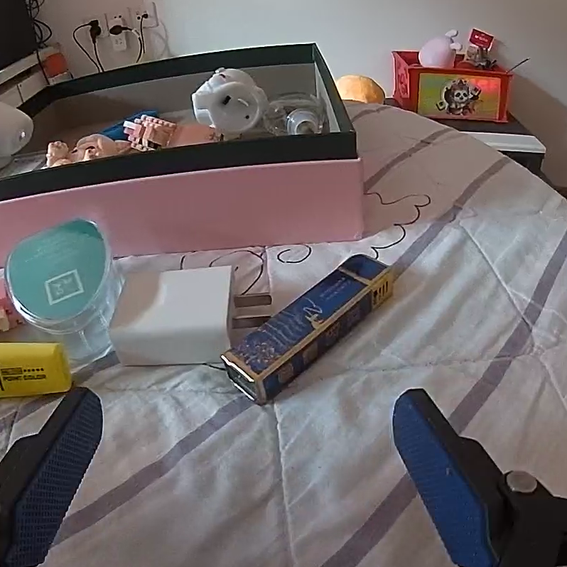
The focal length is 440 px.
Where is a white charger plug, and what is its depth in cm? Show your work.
Position in the image: (170, 317)
Edge pixels: (112, 317), (235, 315)
Span in the image = √((235 − 112)² + (317 − 315)²) = 123 px
True span ≈ 4.9 cm
Distance = focal length × true span ÷ span in the image = 440 × 4.9 ÷ 123 = 17.5 cm
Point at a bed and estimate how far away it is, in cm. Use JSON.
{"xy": [324, 505], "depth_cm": 11.7}
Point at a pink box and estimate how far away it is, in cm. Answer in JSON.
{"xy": [146, 214], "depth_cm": 21.3}
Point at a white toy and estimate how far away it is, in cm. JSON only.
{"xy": [227, 96], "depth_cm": 29.3}
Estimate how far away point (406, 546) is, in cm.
10.2
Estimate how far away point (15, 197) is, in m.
0.21
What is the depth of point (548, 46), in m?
1.02
